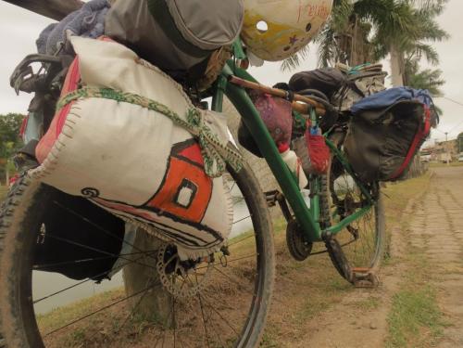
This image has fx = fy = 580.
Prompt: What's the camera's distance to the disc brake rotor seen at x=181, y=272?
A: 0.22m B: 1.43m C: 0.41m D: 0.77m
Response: B

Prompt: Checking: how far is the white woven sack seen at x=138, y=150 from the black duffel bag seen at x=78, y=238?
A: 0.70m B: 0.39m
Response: B

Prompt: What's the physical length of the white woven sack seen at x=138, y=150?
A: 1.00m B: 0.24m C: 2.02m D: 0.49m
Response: D

